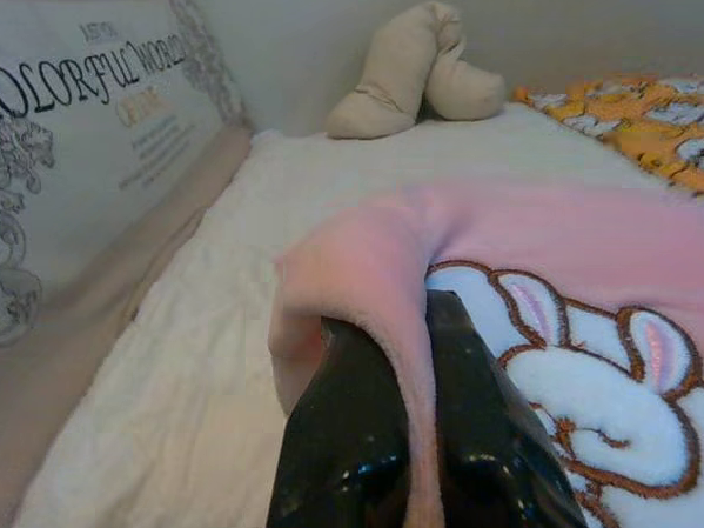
Input: Guess how far the white rabbit motif at <581, 392> is from the lens.
Output: Somewhere near 9.0cm.
Input: Guess how far the spot at <415, 306> is from the lens.
Output: Somewhere near 7.3cm.
Input: Guess how far the spot at <386, 112> is from the lens.
Output: Somewhere near 120.2cm.
